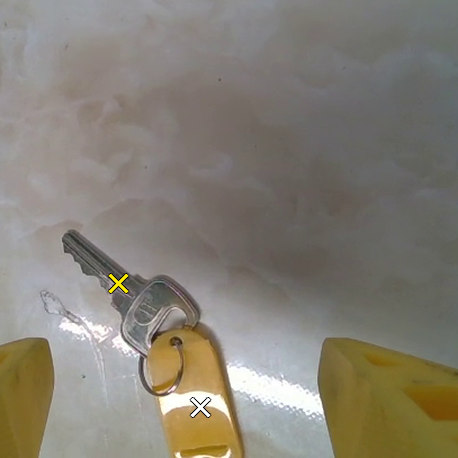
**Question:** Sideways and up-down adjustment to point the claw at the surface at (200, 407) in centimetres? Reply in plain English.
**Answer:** To face the surface at (200, 407) head-on, the hand should translate 0 cm right and 4 cm down.

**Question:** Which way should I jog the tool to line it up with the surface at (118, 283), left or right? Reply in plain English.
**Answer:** Aligning the TCP with the surface at (118, 283) requires a shift to the left.

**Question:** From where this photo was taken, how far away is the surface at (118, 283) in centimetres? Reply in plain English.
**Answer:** From the lens, the surface at (118, 283) is about 14 cm away.

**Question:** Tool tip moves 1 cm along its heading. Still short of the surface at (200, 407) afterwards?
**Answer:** Yes.

